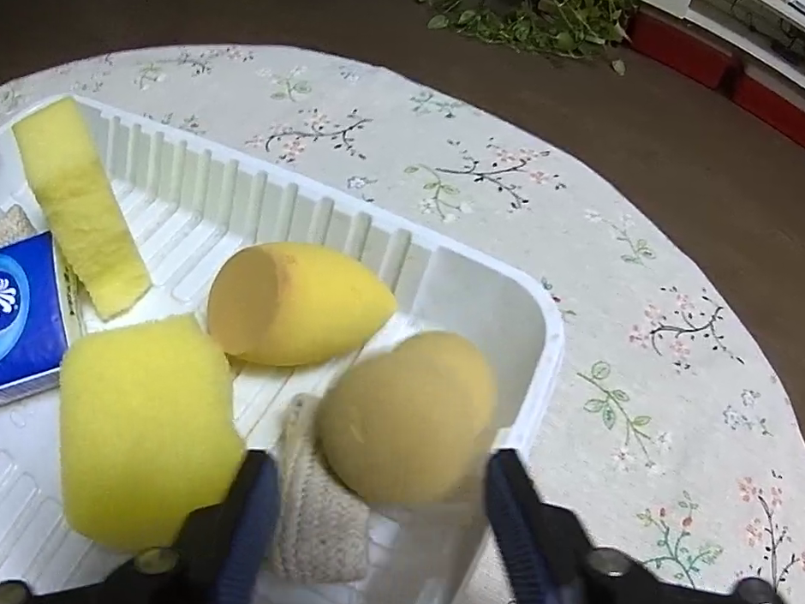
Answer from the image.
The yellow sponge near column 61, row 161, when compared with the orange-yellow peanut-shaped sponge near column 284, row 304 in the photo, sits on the left.
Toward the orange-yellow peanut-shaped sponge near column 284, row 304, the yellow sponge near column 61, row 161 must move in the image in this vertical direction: down.
